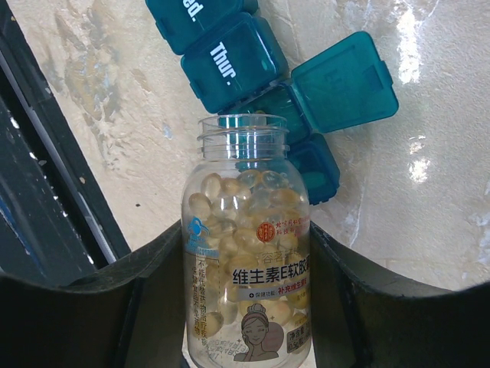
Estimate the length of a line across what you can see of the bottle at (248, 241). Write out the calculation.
Actual size ≈ 4.5 cm
Endpoints: (183, 243), (308, 240)
Size in the image = √((308 − 183)² + (243 − 240)²) = 125 px
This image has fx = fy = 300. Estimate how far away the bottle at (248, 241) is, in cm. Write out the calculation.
Depth = focal length × actual size / size in the image = 300 × 4.5 / 125 = 10.8 cm
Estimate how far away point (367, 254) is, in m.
0.17
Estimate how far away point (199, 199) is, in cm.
10.5
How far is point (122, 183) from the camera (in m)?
0.20
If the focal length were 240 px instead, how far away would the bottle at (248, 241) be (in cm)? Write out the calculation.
Depth = focal length × actual size / size in the image = 240 × 4.5 / 125 = 8.6 cm
